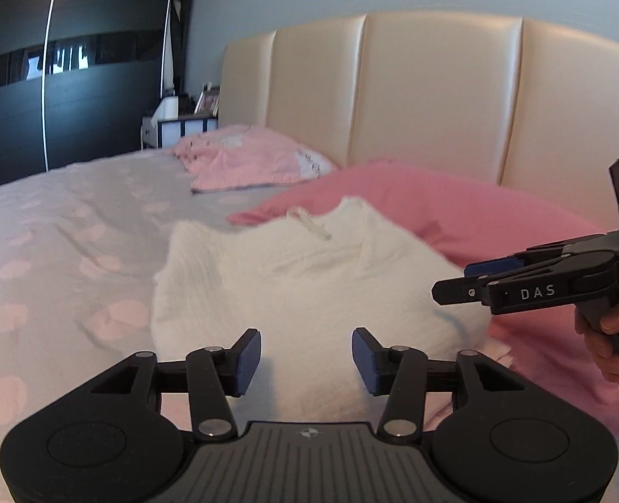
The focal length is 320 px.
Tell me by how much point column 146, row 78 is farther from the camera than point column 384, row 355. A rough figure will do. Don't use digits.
One hundred sixty-nine centimetres.
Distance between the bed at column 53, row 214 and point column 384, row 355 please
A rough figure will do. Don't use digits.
Eighty centimetres.
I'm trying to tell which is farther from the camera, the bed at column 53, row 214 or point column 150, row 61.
Point column 150, row 61.
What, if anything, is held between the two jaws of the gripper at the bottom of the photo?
The gripper isn't holding anything.
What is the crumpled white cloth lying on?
The white cloth is lying on a bed.
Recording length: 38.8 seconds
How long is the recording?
38.8 seconds
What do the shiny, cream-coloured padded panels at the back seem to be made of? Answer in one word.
Leather
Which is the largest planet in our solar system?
Jupiter is the largest planet in our solar system.
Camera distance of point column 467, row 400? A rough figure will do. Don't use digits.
Six centimetres.
